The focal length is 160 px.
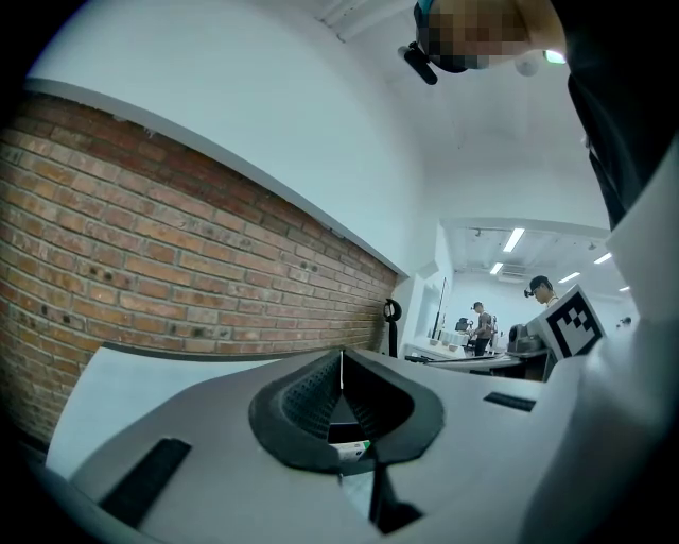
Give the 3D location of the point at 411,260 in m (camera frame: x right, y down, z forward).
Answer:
(0.678, -0.103, 1.481)

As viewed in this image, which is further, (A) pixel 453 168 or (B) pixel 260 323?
(A) pixel 453 168

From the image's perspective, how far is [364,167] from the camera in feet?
2.636

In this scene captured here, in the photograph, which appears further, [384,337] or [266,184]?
[384,337]

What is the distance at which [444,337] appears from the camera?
10.472ft

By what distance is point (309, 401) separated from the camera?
68 mm

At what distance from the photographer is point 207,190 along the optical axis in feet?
1.352

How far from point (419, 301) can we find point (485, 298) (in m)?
4.568

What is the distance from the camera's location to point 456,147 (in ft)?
4.742

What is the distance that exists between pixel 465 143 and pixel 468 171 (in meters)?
0.493

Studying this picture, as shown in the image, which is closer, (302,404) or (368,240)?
(302,404)

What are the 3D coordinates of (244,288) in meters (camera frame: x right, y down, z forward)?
(-0.368, 0.065, 0.555)

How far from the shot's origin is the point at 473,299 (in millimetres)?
4317

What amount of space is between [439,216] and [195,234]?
1.936 meters

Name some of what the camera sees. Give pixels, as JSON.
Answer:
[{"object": "bandage box", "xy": [353, 449]}]

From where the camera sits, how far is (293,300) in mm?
725

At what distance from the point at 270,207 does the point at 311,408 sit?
67.6cm

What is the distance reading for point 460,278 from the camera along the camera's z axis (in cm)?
474.1
